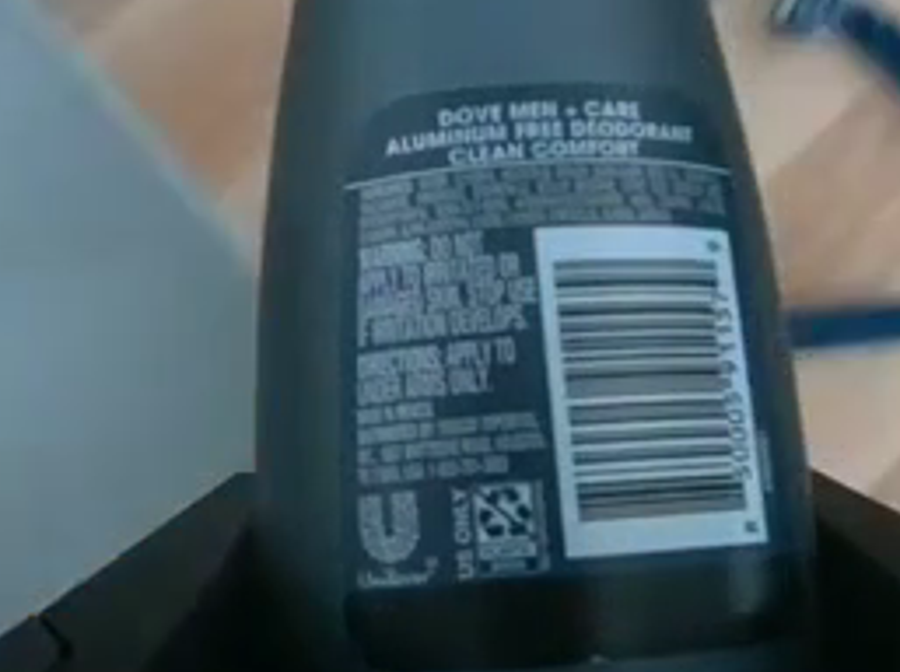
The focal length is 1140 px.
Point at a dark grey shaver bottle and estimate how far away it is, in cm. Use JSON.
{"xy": [534, 530], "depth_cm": 7.4}
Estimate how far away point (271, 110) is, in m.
0.250
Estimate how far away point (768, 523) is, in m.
0.079
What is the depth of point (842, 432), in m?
0.311
